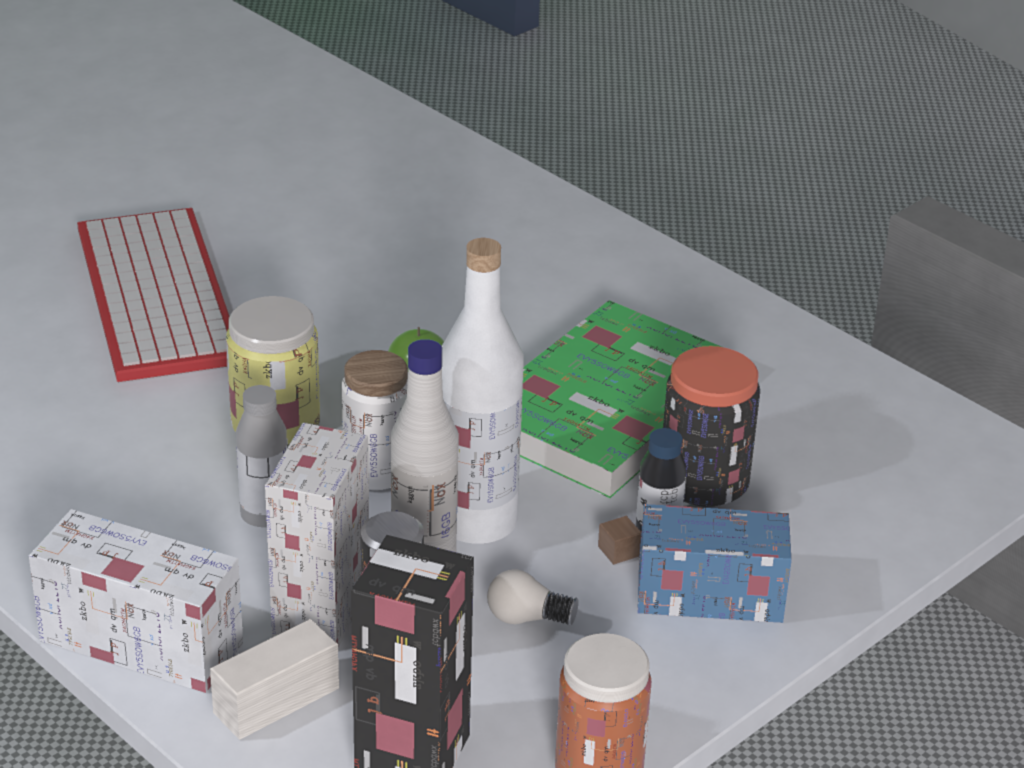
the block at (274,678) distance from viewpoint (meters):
1.80
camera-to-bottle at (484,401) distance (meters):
1.93
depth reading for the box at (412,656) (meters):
1.69
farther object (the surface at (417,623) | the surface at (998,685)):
surface at (998,685)
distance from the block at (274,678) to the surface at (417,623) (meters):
0.19
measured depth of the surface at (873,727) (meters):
3.16
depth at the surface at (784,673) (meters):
1.90
